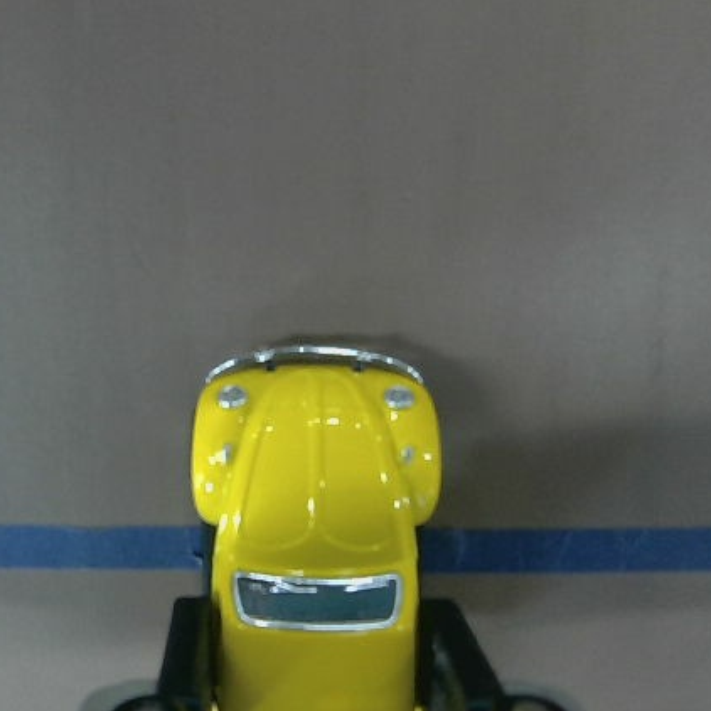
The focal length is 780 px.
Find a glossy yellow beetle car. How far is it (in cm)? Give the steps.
Position in the image: (314, 438)
Edges: (213, 555), (416, 555)
Span in the image = 416 - 213 = 203 px
Physical span ≈ 3.5 cm
Distance = focal length * physical span / span in the image = 780 * 3.5 / 203 = 13.4 cm
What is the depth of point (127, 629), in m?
0.177
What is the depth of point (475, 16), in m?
0.152
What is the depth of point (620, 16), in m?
0.152
